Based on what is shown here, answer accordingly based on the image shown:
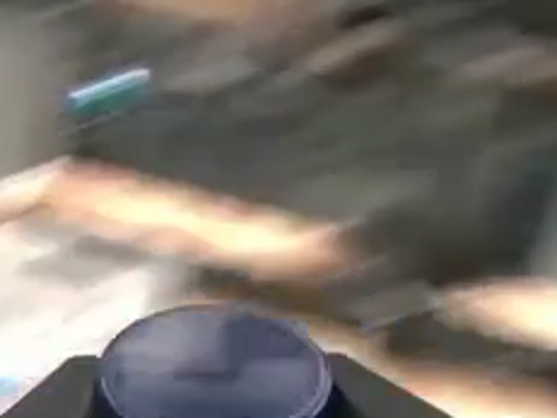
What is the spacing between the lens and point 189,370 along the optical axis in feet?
0.31

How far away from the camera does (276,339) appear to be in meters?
0.10

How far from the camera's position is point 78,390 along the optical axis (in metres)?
0.09

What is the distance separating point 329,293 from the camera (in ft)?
2.32

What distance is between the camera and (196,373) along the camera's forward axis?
0.309 feet

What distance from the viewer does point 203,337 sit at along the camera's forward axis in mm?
101
